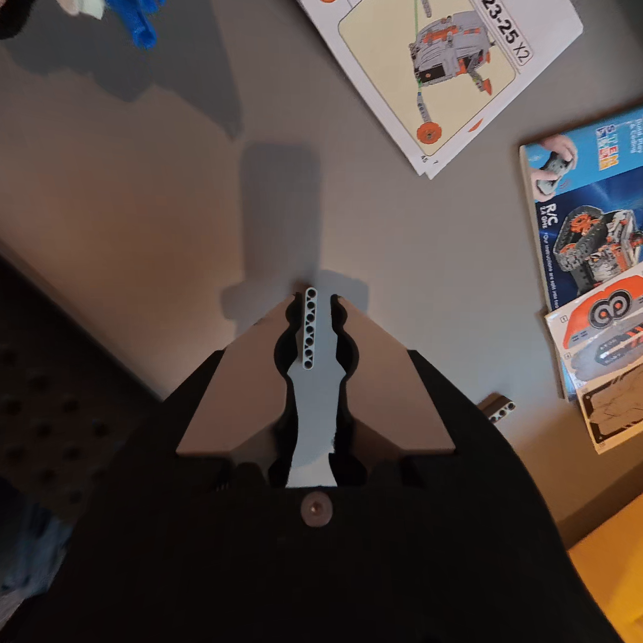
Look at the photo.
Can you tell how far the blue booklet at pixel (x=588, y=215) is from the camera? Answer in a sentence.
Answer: The blue booklet at pixel (x=588, y=215) is at a depth of 18.2cm.
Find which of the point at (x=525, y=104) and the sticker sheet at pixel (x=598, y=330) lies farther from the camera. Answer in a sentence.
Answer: Ranking the point at (x=525, y=104) and the sticker sheet at pixel (x=598, y=330) by depth, the farther comes out as the sticker sheet at pixel (x=598, y=330).
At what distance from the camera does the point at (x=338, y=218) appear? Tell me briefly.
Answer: The point at (x=338, y=218) appears at a camera distance of 17.6cm.
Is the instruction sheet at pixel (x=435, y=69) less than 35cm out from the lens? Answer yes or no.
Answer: yes
